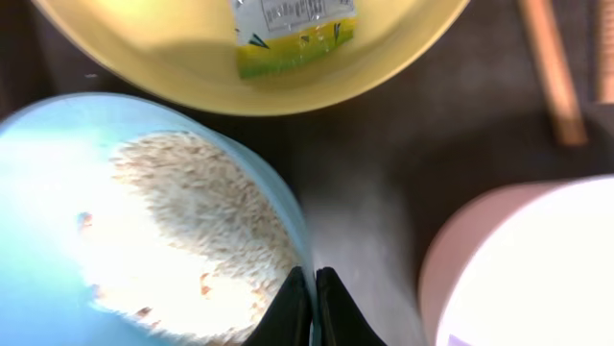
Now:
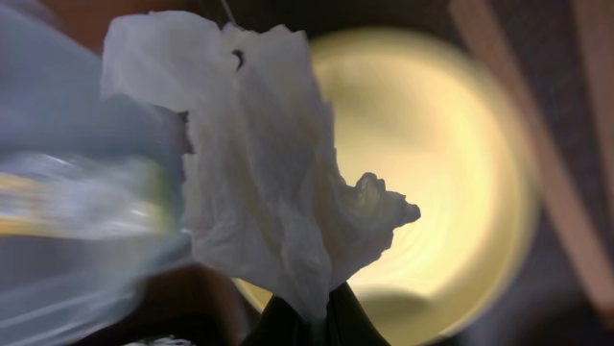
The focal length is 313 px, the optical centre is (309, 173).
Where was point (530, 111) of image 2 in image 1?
out of view
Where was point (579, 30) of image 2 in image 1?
out of view
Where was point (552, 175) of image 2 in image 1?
out of view
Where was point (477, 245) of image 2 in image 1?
out of view
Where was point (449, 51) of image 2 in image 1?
out of view
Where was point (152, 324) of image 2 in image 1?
out of view
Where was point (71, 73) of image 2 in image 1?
out of view
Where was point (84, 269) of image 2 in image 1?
out of view
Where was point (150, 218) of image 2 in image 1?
out of view
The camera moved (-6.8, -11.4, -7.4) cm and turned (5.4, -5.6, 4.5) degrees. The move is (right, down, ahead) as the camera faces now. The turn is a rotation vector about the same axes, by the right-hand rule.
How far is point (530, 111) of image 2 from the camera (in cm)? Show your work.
Match in image 1: out of view, so can't triangulate
Estimated depth: about 20.0 cm
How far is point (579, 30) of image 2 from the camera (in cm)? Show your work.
Match in image 1: out of view, so can't triangulate
Estimated depth: about 19.5 cm
